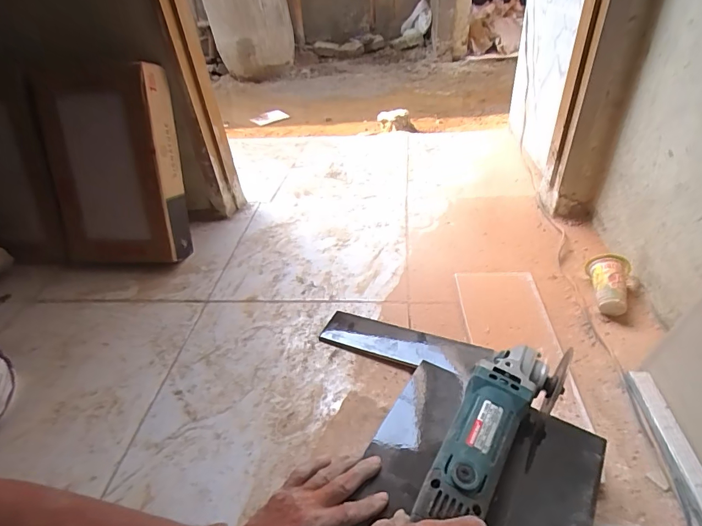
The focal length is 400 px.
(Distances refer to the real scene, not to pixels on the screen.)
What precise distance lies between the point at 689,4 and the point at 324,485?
2.791ft

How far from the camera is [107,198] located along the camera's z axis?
0.898 meters

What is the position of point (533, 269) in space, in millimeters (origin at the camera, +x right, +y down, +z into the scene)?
(369, 13, 813)

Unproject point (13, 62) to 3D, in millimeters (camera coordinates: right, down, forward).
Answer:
(-678, -403, 808)

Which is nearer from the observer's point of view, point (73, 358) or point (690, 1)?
point (690, 1)

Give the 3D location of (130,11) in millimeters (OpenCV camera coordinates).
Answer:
(-410, -467, 746)

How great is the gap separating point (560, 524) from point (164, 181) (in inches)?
34.27

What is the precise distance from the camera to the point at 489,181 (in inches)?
47.91

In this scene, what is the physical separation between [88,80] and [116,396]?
61.5 centimetres

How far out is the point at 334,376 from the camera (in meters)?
0.643

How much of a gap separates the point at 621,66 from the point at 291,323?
2.590 ft

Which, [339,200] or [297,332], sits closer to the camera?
[297,332]

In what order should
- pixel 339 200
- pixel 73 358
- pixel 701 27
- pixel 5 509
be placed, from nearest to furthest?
pixel 5 509 → pixel 701 27 → pixel 73 358 → pixel 339 200

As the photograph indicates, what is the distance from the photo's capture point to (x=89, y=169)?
2.877ft

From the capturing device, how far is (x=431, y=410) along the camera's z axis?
0.486 metres

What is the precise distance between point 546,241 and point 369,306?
430 millimetres

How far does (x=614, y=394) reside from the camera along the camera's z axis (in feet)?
1.914

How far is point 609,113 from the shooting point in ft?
2.630

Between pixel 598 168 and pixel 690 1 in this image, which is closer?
pixel 690 1

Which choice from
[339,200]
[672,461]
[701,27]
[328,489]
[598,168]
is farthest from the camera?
[339,200]

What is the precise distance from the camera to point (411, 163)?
4.561 feet

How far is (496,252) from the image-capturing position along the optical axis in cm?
86.0

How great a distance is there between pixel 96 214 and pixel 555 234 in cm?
103.8
